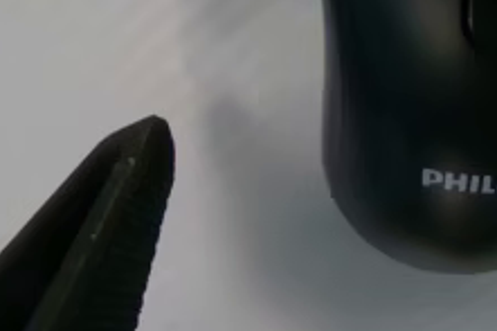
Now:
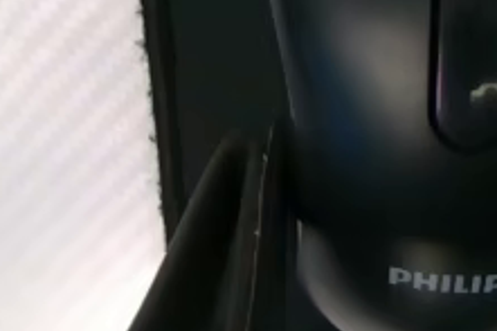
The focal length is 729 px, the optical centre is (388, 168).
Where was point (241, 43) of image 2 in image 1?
out of view
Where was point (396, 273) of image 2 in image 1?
on the gripper
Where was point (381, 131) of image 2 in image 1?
moved
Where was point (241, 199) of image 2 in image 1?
on the gripper
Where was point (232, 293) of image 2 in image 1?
on the gripper
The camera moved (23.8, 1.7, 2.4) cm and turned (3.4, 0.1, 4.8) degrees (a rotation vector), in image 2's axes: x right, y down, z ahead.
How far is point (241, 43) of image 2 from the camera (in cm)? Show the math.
Match in image 1: out of view, so can't triangulate
Depth by eye ≈ 13.5 cm
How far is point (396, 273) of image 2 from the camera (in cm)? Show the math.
Match in image 1: it moves with the camera, so can't triangulate
Depth by eye ≈ 10.6 cm
